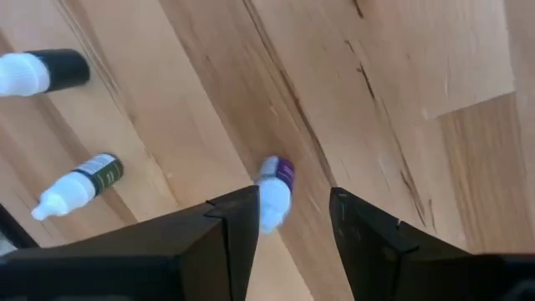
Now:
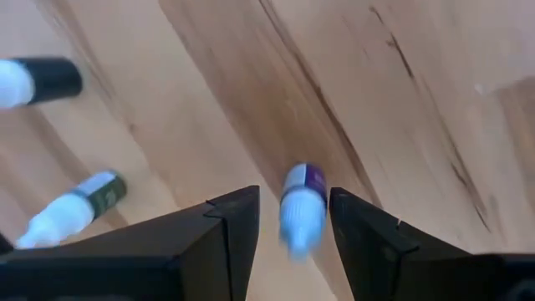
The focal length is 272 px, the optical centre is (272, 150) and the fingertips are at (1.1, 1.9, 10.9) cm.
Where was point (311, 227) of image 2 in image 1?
[280, 211]
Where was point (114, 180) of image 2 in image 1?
[113, 162]
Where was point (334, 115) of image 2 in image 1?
[309, 123]
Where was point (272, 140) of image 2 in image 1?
[255, 138]
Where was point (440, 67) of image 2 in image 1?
[396, 92]
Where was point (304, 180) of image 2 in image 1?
[275, 170]
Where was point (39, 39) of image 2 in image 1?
[53, 34]
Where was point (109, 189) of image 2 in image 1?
[108, 170]
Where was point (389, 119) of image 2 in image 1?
[352, 130]
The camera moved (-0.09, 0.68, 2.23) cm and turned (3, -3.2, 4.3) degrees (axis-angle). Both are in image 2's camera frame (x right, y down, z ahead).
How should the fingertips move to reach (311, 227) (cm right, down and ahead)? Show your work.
Same point in image 1: (280, 211)
Lens distortion: small
With the camera's turn undone = (280, 211) rotated by (-3, 3.2, -4.3) degrees = (301, 225)
Parallax in x = 301 − 311 = -10 px
Pixels from centre = 301 − 272 = 29 px
Depth = (focal length × move right − pixels from centre × move ahead) ÷ parallax = (272 × (-0.09) − 29 × 2.23) ÷ (-10) = (-24.48 − 64.67) ÷ (-10) = -89.15 ÷ (-10) = 8.9 cm
Right of the camera = (x − centre x) × depth ÷ focal length = (311 − 272) × 8.9 ÷ 272 = 1.3 cm
Down from the camera = (y − centre y) × depth ÷ focal length = (227 − 150) × 8.9 ÷ 272 = 2.5 cm
From the fingertips = (right, down, depth) − fingertips = (1.3, 2.5, 8.9) − (1.1, 1.9, 10.9) = (0.2, 0.6, -2.0) cm
Between the fingers? yes
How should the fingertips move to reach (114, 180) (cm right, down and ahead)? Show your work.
Same point in image 1: (113, 162)
Lens distortion: small
With the camera's turn undone = (113, 162) rotated by (-3, 3.2, -4.3) degrees = (134, 187)
Parallax in x = 134 − 114 = 20 px
Pixels from centre = 134 − 272 = -138 px
Depth = (focal length × move right − pixels from centre × move ahead) ÷ parallax = (272 × (-0.09) − (-138) × 2.23) ÷ 20 = (-24.48 − (-307.74)) ÷ 20 = 283.26 ÷ 20 = 14.2 cm
Right of the camera ≈ -8.4 cm
Down from the camera ≈ 1.6 cm
From the fingertips = (right, down, depth) − fingertips = (-8.4, 1.6, 14.2) − (1.1, 1.9, 10.9) = (-9.5, -0.3, 3.3) cm
Between the fingers? no
